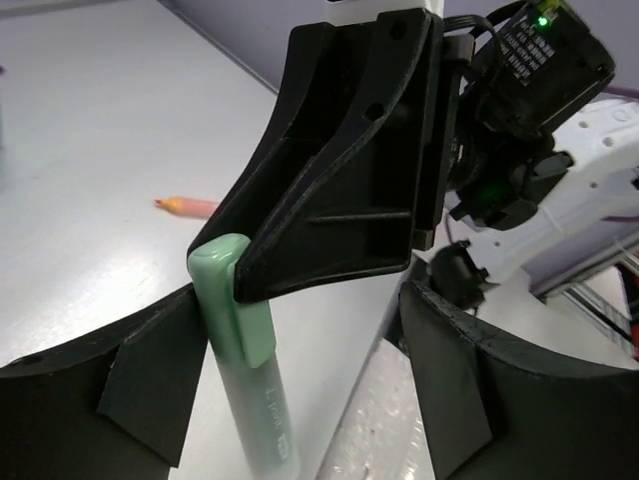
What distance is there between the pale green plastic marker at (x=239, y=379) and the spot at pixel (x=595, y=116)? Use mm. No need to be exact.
324 millimetres
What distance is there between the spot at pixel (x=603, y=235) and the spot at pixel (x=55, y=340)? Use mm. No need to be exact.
854 millimetres
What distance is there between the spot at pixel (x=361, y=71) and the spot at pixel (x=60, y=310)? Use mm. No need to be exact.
374 millimetres
